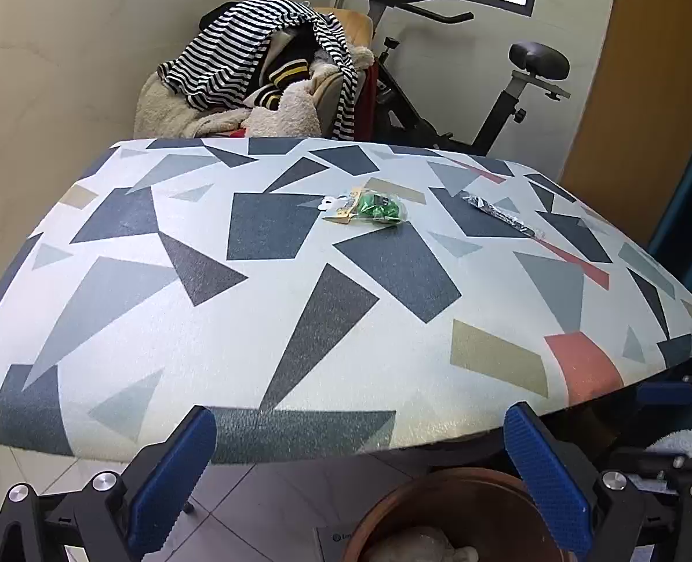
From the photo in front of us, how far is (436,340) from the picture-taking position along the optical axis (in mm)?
265

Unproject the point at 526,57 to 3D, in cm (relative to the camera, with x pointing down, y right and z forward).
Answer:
(-69.4, 53.8, 82.7)

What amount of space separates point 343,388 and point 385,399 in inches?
1.11

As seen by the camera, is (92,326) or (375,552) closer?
(92,326)

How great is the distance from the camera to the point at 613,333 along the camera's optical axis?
29.6cm

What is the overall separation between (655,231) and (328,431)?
0.90 meters

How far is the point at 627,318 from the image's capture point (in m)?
0.32

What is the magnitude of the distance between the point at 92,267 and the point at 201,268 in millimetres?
119

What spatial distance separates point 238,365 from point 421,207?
0.32m

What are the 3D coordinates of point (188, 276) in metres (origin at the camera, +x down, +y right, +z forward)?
(-0.006, -0.137, 0.289)

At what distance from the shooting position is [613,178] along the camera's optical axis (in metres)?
0.65

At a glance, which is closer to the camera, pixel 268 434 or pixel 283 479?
pixel 268 434

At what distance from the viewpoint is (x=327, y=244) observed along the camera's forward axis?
0.35m

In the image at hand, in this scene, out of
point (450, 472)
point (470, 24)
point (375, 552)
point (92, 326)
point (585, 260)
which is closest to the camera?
point (92, 326)

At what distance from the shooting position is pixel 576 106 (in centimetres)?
101.9

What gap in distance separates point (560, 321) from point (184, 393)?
32.9cm

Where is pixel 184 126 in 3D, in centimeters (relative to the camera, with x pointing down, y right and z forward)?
(-41.2, -42.7, 80.8)

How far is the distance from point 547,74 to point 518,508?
113.2 cm

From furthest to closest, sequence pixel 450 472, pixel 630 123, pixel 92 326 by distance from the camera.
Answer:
pixel 630 123 > pixel 450 472 > pixel 92 326

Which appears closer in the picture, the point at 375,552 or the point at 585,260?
the point at 375,552

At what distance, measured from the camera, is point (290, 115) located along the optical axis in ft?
2.39

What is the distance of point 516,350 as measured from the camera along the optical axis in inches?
10.44

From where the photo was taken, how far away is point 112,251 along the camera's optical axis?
0.994 feet
